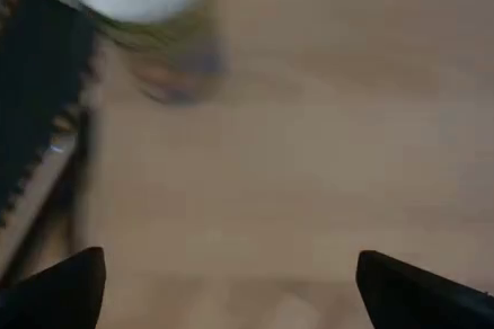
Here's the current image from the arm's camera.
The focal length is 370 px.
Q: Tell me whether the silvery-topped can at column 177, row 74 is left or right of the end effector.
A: Left.
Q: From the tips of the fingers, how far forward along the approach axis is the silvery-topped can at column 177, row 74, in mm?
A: 140 mm.
